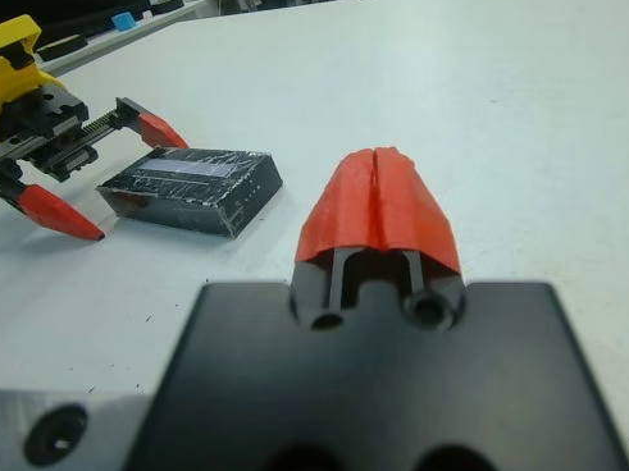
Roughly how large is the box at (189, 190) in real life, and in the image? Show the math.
Real size ≈ 12.2 cm
Endpoints: (99, 186), (272, 195)
Size in pixels = √((272 − 99)² + (195 − 186)²) = 173 px
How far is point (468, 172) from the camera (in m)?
0.23
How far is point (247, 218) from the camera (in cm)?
23.8
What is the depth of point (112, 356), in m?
0.17
